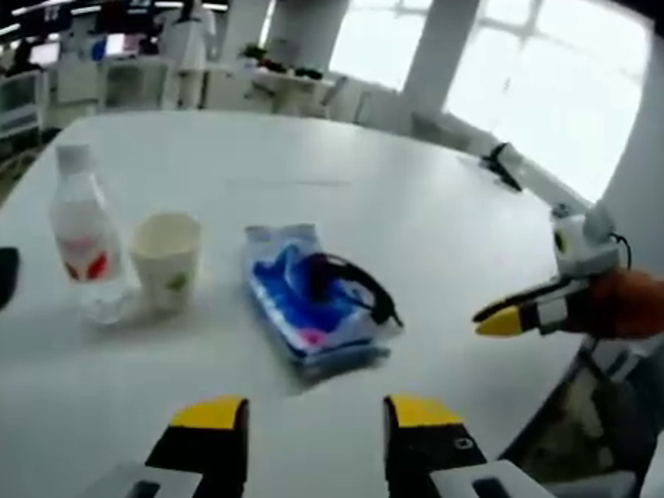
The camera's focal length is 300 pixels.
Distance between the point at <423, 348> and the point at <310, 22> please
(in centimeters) The distance from the point at <423, 348> to the point at <310, 22> is 599.4 cm.
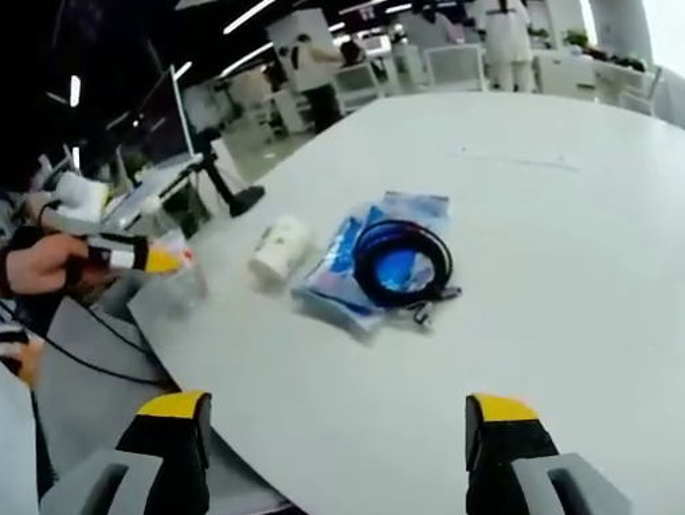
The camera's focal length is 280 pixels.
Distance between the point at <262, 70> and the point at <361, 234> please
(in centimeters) The distance from the point at <262, 70> to the point at <361, 234> is 518.1 cm.
